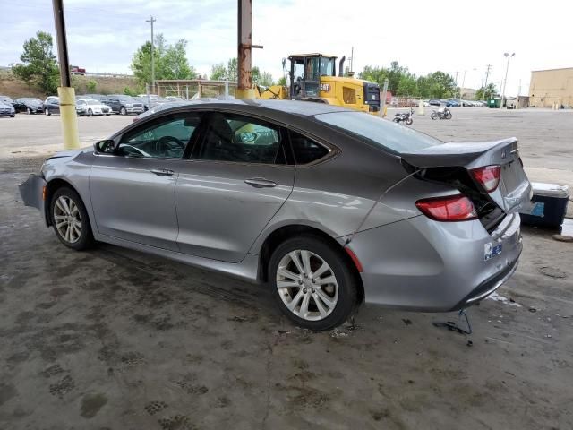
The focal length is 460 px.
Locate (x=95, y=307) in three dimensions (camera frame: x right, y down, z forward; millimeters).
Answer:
(-1502, 728, 3617)

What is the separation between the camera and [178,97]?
31.6 m

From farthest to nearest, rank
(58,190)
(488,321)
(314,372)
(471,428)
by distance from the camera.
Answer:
(58,190) > (488,321) > (314,372) > (471,428)

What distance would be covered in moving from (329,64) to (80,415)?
1895 centimetres

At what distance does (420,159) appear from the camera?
9.05ft

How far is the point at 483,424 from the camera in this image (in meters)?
2.38

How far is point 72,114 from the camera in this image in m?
10.7

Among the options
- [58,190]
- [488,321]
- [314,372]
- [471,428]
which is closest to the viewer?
[471,428]

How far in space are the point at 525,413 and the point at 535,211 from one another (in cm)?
388

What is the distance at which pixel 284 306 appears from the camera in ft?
11.1

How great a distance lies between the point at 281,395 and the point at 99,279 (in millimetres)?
2299

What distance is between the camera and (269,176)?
10.7 ft

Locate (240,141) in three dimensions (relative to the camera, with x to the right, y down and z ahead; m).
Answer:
(-0.36, -0.57, 3.56)

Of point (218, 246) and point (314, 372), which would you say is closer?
point (314, 372)

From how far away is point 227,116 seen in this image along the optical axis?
362 cm

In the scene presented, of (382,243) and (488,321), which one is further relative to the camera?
(488,321)

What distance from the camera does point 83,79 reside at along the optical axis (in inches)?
2968

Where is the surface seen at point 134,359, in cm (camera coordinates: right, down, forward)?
(-96, 92, 292)

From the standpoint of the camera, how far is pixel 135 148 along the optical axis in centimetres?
424

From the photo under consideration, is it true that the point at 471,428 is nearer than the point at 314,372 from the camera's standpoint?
Yes

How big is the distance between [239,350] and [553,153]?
13587 millimetres

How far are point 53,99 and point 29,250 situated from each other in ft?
116

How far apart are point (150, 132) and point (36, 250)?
195 cm
